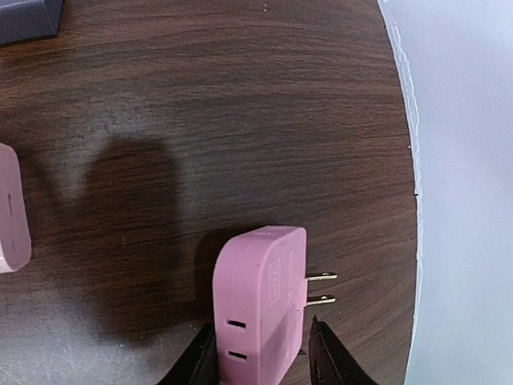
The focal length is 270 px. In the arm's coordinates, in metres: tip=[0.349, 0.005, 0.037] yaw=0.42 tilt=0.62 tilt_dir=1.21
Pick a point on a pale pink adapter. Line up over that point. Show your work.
Pale pink adapter: pixel (260, 280)
Spot straight below the gripper: (264, 336)
Error right in the picture ~ -0.007 m
Error up in the picture ~ 0.027 m
Picture right, in the arm's axes = (cos(yaw), sin(yaw)) = (cos(0.42), sin(0.42)) = (0.913, 0.408)
Picture up, in the arm's axes = (-sin(yaw), cos(yaw)) = (-0.408, 0.913)
Move = error right * picture right + error up * picture up = -0.007 * (0.913, 0.408) + 0.027 * (-0.408, 0.913) = (-0.017, 0.022) m
New position = tip + move = (0.349, 0.005) + (-0.017, 0.022) = (0.332, 0.027) m
Length of the move = sqrt((-0.017)**2 + 0.022**2) = 0.028 m
Lined up before moving (within 0.02 m)? 0.028 >= 0.02, so no
